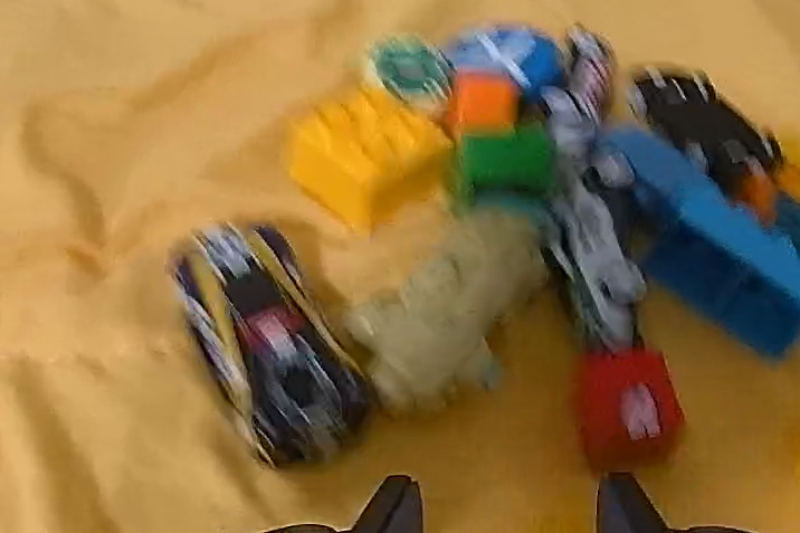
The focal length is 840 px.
Query: If someone behind the camera can't find the black toy car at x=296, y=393, should I say check to the left or right of the green block at x=520, y=156? Return JSON.
Result: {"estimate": "left"}
Query: In the image, which direction should the green block at x=520, y=156 be nudged to increase its distance from the small yellow brick at x=364, y=152, right or left? Return JSON.
Result: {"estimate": "right"}
